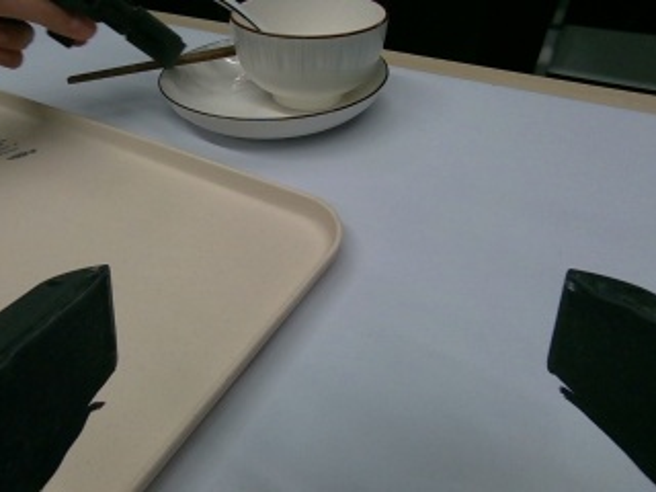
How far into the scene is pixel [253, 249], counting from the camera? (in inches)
Close to 9 in.
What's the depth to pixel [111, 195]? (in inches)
About 11 in from the camera.
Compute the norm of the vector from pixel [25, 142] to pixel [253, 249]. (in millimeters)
~221 mm
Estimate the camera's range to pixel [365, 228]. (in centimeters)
The camera is 25 cm from pixel [365, 228].
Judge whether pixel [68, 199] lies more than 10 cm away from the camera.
yes
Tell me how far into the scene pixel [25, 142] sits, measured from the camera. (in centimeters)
The depth is 32 cm.
